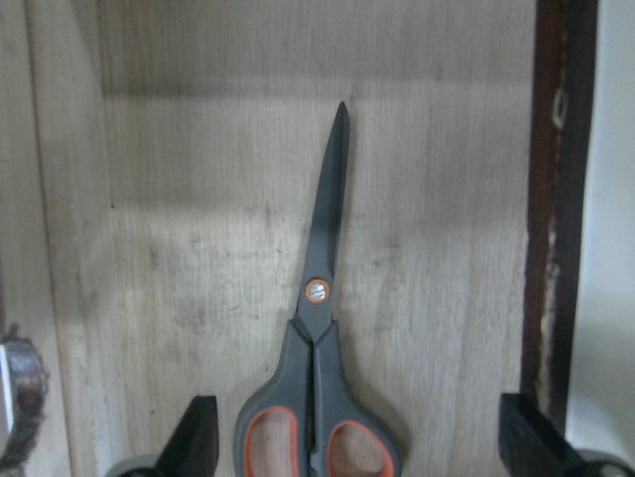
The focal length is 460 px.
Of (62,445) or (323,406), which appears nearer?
(62,445)

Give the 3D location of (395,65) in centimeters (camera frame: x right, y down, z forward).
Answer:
(3.1, -7.4, 19.6)

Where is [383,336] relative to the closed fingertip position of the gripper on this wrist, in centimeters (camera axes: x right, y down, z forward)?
(1.7, -1.2, 5.6)

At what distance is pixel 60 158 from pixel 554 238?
0.516 feet

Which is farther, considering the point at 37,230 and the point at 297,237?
the point at 297,237

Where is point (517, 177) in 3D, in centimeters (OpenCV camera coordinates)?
(9.0, -2.8, 21.0)

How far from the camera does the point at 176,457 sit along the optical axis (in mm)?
111

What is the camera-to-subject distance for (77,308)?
0.163m

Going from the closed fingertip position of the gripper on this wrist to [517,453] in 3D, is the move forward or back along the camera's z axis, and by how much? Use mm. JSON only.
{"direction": "back", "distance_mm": 28}

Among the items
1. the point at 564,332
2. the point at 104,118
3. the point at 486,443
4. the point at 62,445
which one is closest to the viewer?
the point at 564,332

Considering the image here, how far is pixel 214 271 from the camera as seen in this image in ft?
0.665

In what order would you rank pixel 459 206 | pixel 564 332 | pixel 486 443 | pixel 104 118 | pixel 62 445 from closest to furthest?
pixel 564 332 < pixel 62 445 < pixel 104 118 < pixel 459 206 < pixel 486 443

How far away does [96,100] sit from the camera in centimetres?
17.9

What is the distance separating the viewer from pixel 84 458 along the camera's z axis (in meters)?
0.172

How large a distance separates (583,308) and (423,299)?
0.299 feet

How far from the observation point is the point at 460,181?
0.207 metres

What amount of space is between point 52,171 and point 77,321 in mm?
53

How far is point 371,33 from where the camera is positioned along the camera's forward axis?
0.633 ft

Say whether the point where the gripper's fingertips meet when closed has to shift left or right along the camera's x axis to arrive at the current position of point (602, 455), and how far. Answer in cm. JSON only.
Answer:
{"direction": "right", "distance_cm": 6.3}

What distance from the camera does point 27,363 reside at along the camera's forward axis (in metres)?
0.147

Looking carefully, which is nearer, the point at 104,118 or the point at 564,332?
the point at 564,332

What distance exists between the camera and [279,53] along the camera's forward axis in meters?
0.190

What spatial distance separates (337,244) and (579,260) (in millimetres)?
99

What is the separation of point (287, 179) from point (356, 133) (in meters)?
0.036

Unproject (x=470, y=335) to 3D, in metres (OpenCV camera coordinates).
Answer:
(0.072, 0.047, 0.221)

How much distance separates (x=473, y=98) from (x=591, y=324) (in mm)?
114

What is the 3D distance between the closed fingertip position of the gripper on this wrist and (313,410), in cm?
6.0
